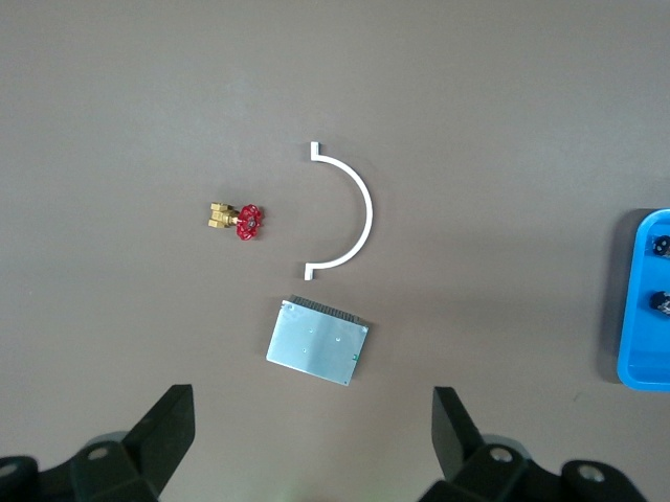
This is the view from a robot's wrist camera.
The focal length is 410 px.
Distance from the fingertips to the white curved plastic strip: 428 mm.
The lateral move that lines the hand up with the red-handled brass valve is 117 mm to the left.
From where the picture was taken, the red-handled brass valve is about 567 mm away.
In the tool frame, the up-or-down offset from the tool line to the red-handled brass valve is 76 mm up.
